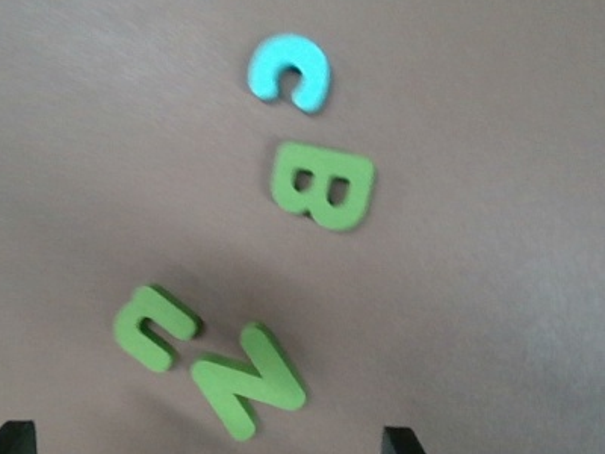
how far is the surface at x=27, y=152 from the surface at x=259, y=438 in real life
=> 12.8 cm
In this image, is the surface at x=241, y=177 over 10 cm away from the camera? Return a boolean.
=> true
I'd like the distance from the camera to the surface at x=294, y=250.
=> 19.9 cm
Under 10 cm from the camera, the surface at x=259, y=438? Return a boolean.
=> false
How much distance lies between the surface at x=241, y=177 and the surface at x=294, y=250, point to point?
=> 3.0 cm
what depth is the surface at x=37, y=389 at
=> 20.2 cm
